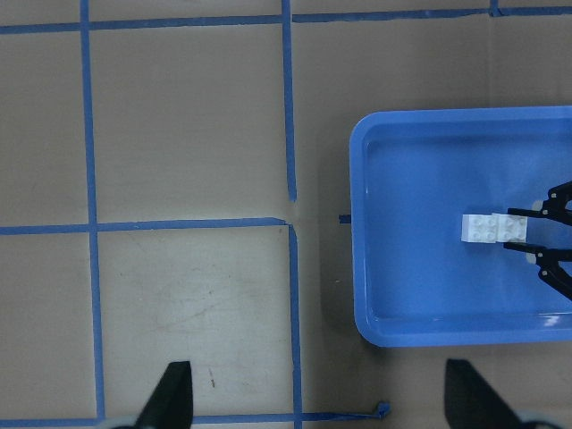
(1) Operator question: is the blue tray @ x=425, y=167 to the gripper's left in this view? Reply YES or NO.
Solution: NO.
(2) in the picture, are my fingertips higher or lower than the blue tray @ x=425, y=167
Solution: The fingertips are lower in the picture.
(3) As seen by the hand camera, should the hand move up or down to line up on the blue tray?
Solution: Needs to go up.
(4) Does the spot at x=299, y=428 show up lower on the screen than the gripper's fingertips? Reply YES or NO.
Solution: YES.
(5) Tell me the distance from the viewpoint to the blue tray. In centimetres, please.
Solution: The depth is 49.4 cm.
